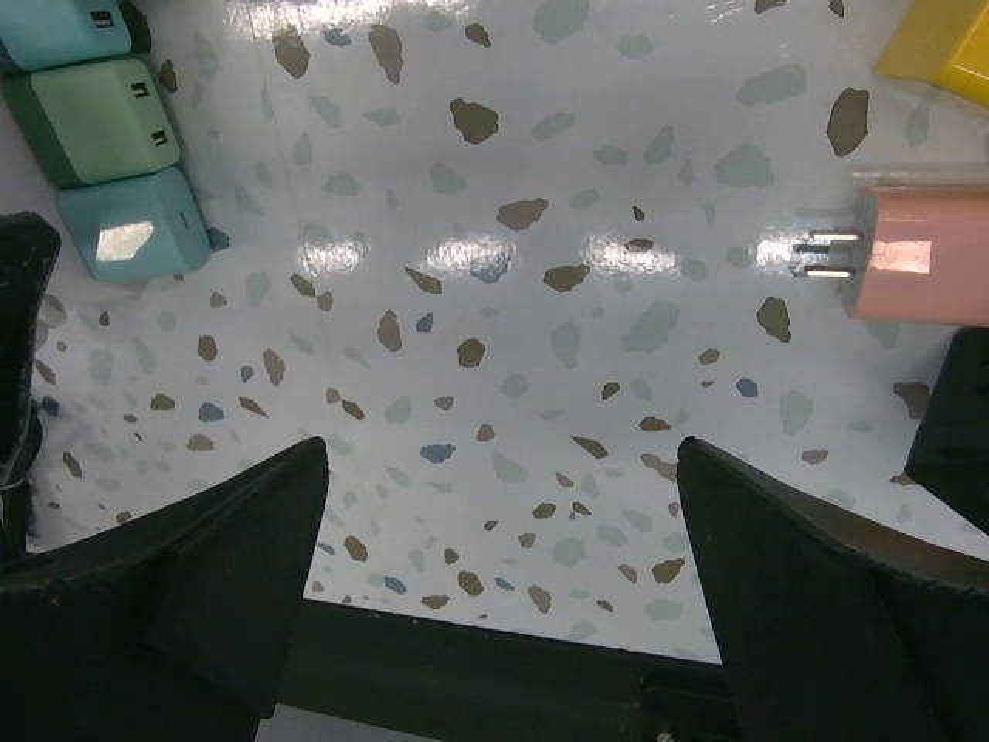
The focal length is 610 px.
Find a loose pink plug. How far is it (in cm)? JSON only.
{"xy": [927, 255], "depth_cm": 18.3}
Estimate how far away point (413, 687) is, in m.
0.398
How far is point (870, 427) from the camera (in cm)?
24.2
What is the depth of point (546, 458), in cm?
29.1
